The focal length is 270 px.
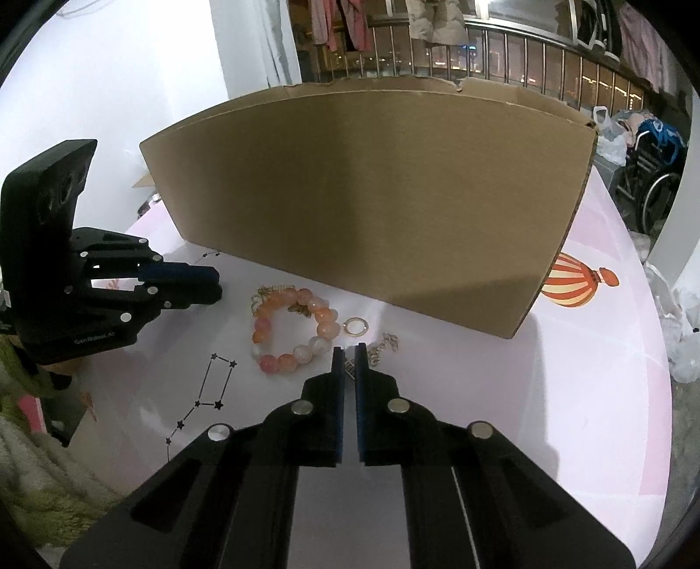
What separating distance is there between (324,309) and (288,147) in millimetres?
88

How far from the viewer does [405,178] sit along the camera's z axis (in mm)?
92

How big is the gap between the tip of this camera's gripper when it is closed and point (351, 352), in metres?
0.009

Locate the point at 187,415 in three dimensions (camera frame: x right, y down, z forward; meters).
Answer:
(-0.088, 0.069, 0.119)

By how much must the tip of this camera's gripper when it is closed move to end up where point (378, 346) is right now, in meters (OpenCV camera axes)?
(0.016, -0.007, 0.009)

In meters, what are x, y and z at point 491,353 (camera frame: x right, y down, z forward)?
(0.076, 0.033, 0.125)

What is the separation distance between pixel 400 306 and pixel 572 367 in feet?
0.368

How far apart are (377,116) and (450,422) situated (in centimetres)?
12.8

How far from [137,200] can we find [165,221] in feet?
4.471

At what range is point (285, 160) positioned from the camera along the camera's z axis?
0.110 meters

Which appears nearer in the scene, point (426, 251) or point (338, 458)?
point (338, 458)

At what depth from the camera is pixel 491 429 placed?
6.3cm

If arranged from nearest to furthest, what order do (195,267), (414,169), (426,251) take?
(414,169), (426,251), (195,267)

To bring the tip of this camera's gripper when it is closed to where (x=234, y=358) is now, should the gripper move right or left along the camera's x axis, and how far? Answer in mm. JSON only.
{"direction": "left", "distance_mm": 65}

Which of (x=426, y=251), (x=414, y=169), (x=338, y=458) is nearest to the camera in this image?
(x=338, y=458)

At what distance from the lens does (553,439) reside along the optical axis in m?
0.086

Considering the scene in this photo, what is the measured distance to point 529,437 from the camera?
9.0 centimetres

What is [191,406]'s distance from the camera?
0.122 meters

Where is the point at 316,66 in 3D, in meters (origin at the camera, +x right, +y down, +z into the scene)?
(-0.277, -2.042, 1.823)

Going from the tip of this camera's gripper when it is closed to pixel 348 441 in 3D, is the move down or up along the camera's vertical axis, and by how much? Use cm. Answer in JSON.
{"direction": "down", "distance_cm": 3.1}

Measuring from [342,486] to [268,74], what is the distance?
5.232ft

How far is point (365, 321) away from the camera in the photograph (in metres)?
0.149

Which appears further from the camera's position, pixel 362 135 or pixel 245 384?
pixel 245 384

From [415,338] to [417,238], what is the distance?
55 mm

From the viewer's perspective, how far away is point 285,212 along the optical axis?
138mm

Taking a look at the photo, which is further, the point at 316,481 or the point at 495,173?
the point at 316,481

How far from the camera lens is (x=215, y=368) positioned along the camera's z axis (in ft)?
0.453
